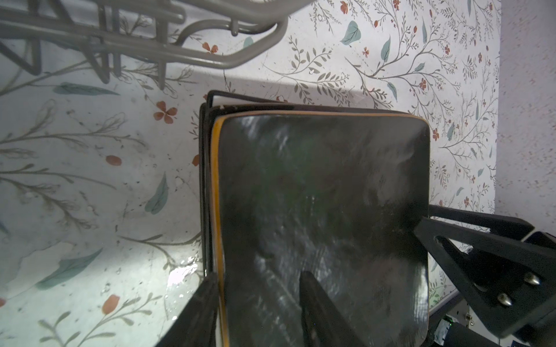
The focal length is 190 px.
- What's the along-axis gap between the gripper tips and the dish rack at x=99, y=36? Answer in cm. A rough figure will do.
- About 8cm
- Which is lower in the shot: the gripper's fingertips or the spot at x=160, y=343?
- The spot at x=160, y=343
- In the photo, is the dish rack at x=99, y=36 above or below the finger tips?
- Above
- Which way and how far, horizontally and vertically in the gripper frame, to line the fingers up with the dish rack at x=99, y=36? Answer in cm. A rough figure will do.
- 9cm to the left and 10cm up
